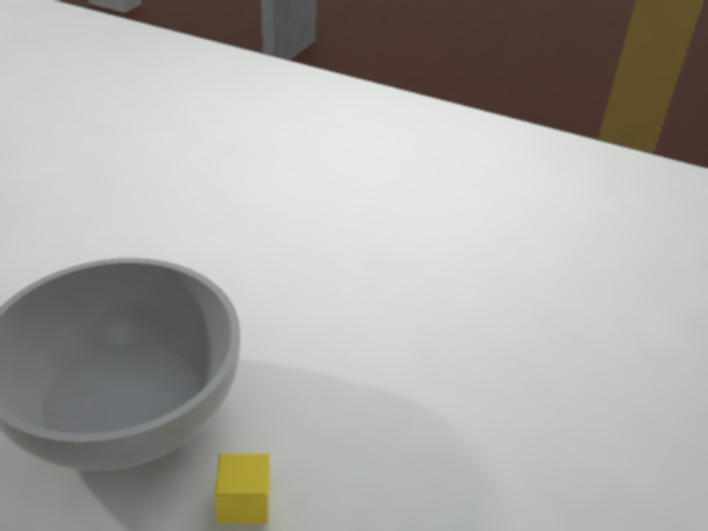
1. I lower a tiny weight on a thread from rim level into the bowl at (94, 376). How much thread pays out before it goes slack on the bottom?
4.6 cm
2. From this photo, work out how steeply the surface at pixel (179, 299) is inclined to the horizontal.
73 degrees
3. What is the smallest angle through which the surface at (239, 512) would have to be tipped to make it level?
90 degrees
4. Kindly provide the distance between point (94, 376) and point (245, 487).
12.6 cm
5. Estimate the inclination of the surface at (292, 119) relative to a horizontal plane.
0 degrees
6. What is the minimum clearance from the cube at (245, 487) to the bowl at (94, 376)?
1.6 cm
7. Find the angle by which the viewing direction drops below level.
39 degrees
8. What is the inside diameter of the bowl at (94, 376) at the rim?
12.4 cm
